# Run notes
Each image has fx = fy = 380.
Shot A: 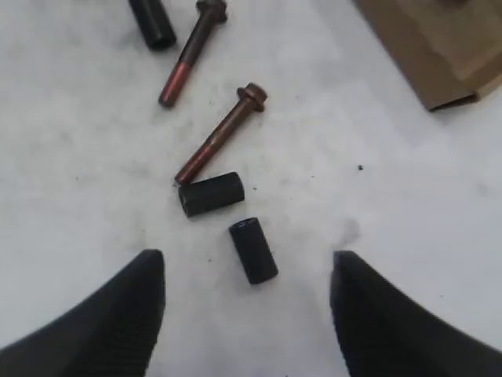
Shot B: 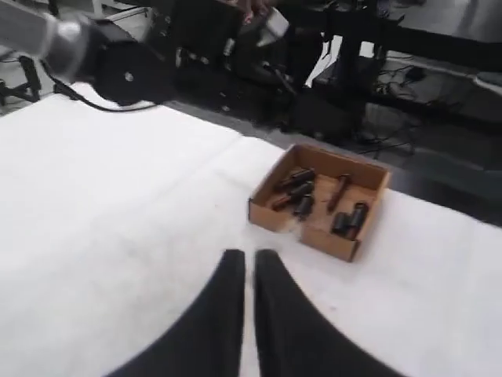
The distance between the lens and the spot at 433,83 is 248.8 centimeters.
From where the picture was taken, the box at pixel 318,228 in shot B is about 47.7 centimeters away.
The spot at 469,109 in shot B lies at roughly 220.8 centimeters from the camera.
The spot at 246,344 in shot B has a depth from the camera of 39.5 centimeters.
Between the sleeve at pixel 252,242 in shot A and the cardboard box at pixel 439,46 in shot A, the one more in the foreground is the sleeve.
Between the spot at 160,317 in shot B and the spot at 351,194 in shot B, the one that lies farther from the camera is the spot at 351,194 in shot B.
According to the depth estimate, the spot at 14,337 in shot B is 39.2 centimeters from the camera.
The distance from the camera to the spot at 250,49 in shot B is 37.3 centimeters.
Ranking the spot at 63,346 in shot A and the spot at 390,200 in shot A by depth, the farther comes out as the spot at 390,200 in shot A.
